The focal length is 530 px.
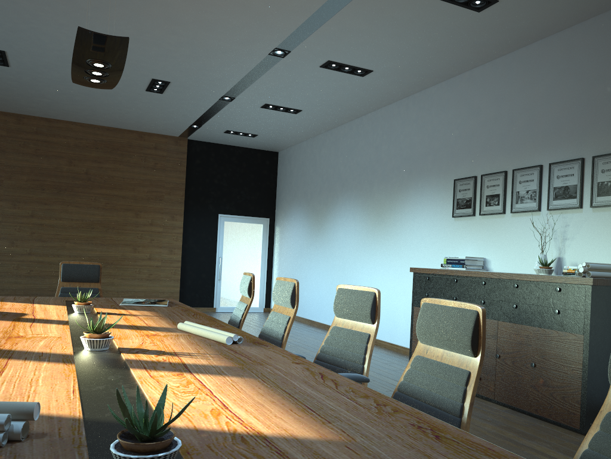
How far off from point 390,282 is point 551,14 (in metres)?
4.07

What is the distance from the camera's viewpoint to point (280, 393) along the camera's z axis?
1.82 m

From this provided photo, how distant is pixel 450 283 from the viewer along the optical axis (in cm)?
561

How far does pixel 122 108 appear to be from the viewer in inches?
361

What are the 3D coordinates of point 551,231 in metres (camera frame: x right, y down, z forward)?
(2.50, -0.23, 5.36)

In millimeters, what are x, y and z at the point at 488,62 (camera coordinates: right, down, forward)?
(2177, -2276, 6291)

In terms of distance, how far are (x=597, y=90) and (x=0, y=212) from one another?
973cm

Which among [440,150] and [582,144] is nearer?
[582,144]

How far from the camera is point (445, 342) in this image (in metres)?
2.19

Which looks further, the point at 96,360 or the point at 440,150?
the point at 440,150

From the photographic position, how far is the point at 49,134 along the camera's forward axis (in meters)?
10.1

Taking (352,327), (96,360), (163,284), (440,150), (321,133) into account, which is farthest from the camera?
(163,284)

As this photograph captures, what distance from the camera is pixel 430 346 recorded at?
2.32 m

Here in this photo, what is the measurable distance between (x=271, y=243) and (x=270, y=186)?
1.32 meters

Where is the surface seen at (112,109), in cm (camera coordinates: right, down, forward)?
(-339, -253, 928)

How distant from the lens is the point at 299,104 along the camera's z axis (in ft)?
27.5

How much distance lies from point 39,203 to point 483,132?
8.13 meters

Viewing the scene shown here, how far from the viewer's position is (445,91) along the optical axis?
698 centimetres

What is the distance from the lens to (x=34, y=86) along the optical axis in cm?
816

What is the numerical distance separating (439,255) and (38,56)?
5.82m

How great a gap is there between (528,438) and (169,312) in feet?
9.50

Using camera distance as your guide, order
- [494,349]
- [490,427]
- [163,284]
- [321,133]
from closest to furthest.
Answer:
[490,427], [494,349], [321,133], [163,284]

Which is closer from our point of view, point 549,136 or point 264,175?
point 549,136
